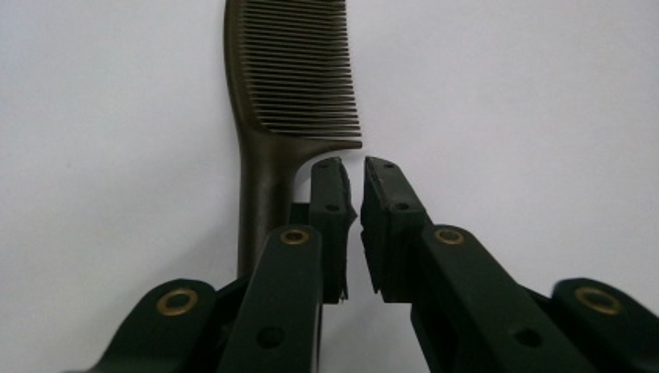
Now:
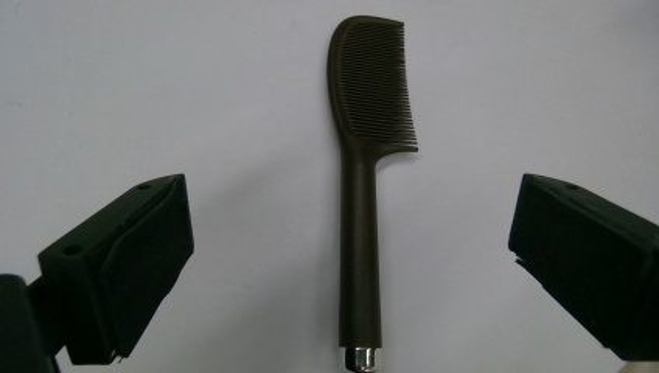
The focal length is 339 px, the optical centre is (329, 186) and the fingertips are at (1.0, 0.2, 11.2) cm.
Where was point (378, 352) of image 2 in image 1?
out of view
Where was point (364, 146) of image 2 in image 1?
[275, 149]
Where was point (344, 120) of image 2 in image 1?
[247, 113]
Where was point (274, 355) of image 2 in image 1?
out of view
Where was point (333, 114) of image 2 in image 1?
[232, 106]
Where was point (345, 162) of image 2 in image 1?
[247, 175]
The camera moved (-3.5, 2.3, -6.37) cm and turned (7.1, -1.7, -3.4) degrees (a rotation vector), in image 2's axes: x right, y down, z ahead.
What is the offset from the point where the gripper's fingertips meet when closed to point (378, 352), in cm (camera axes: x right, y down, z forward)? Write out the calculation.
In image 1: out of view, so can't triangulate
Depth by eye ≈ 14.5 cm
Right of the camera = (x − centre x) × depth / focal length = (378 − 329) × 14.5 / 339 = 2.1 cm
Down from the camera = (y − centre y) × depth / focal length = (352 − 186) × 14.5 / 339 = 7.1 cm
Offset = (right, down, depth) − fingertips = (2.1, 7.1, 14.5) − (1.0, 0.2, 11.2) = (1.1, 6.9, 3.3) cm
Between the fingers? no
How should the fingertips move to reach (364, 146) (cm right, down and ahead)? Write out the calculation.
In image 1: (275, 149)
Lens distortion: small
With the camera's turn undone = (275, 149) rotated by (-7.1, 1.7, 3.4) degrees = (287, 188)
Shift in x = 287 − 364 = -77 px
Pixels from centre = 287 − 329 = -42 px
Depth = (focal length × move right − pixels from centre × move ahead) / shift = (339 × (-3.5) − (-42) × (-6.37)) / (-77) = (-1186.5 − 267.54) / (-77) = -1454.04 / (-77) = 18.9 cm
Right of the camera = (x − centre x) × depth / focal length = (364 − 329) × 18.9 / 339 = 2.0 cm
Down from the camera = (y − centre y) × depth / focal length = (146 − 186) × 18.9 / 339 = -2.2 cm
Offset = (right, down, depth) − fingertips = (2.0, -2.2, 18.9) − (1.0, 0.2, 11.2) = (1.0, -2.4, 7.7) cm
Between the fingers? no
